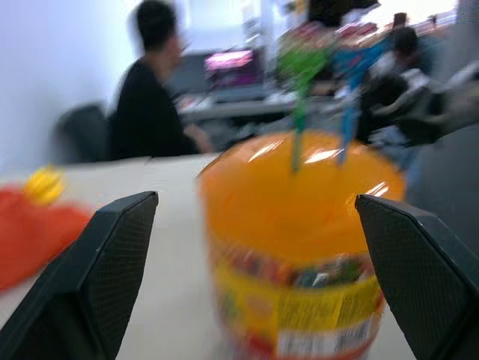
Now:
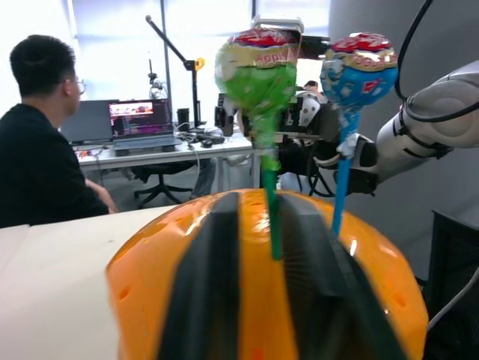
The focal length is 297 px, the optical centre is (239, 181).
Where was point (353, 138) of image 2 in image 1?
moved
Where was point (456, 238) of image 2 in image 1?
out of view
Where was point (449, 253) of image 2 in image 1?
out of view
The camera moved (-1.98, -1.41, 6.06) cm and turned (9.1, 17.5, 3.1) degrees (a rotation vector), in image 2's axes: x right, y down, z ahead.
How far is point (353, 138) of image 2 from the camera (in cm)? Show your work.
In image 1: it moved, so can't triangulate
Estimated depth ~ 12.3 cm
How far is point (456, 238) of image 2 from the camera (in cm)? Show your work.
In image 1: out of view, so can't triangulate
Estimated depth ~ 41.6 cm
